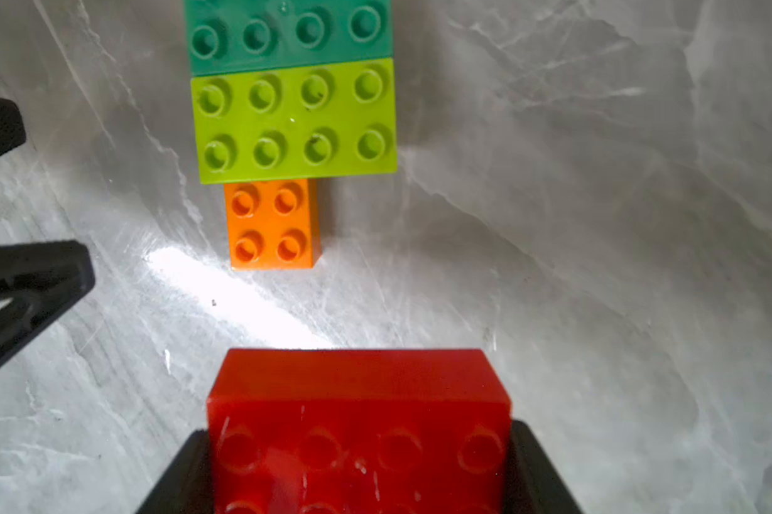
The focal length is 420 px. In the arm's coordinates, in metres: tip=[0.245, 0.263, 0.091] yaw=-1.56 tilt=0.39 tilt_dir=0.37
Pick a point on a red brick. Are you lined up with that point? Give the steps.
Red brick: pixel (357, 440)
Where the gripper would land: (330, 456)
Error right in the image ≈ 0.006 m
Error up in the image ≈ 0.009 m
Image right, in the arm's axes = (cos(yaw), sin(yaw)) = (cos(-1.56), sin(-1.56)) = (0.011, -1.000)
Image up, in the arm's axes = (-sin(yaw), cos(yaw)) = (1.000, 0.011)
Move = error right × image right + error up × image up = 0.006 × (0.011, -1.000) + 0.009 × (1.000, 0.011) = (0.009, -0.006) m
New position = tip + move = (0.245, 0.263) + (0.009, -0.006) = (0.254, 0.257) m
Length of the move = √(0.009² + (-0.006)²) = 0.011 m
Lined up (within 0.02 m)? 0.011 < 0.02, so yes
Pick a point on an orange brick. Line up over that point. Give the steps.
Orange brick: pixel (274, 224)
Where the gripper would land: (330, 456)
Error right in the image ≈ -0.031 m
Error up in the image ≈ 0.041 m
Image right, in the arm's axes = (cos(yaw), sin(yaw)) = (cos(-1.56), sin(-1.56)) = (0.011, -1.000)
Image up, in the arm's axes = (-sin(yaw), cos(yaw)) = (1.000, 0.011)
Move = error right × image right + error up × image up = -0.031 × (0.011, -1.000) + 0.041 × (1.000, 0.011) = (0.041, 0.031) m
New position = tip + move = (0.245, 0.263) + (0.041, 0.031) = (0.286, 0.294) m
Length of the move = √(0.041² + 0.031²) = 0.051 m
Lined up to begin with (within 0.02 m)? 0.051 ≥ 0.02, so no
